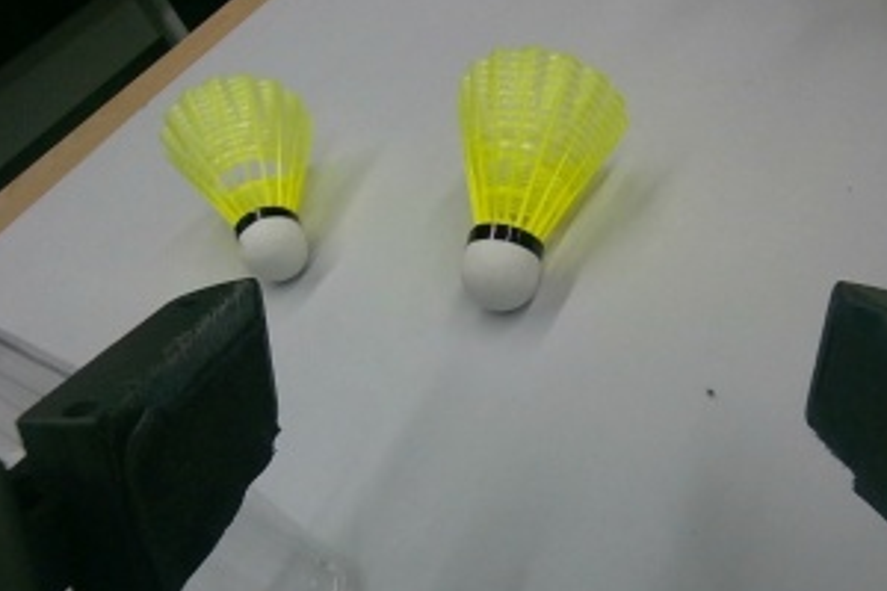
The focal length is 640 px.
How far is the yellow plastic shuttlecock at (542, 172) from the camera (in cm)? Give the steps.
Physical size ≈ 7.4 cm
Edges: (542, 48), (542, 255)
Size in the image = 255 − 48 = 207 px
Distance = focal length × physical size / size in the image = 640 × 7.4 / 207 = 22.9 cm
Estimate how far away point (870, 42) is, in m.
0.261
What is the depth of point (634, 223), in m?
0.233
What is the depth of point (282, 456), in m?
0.210
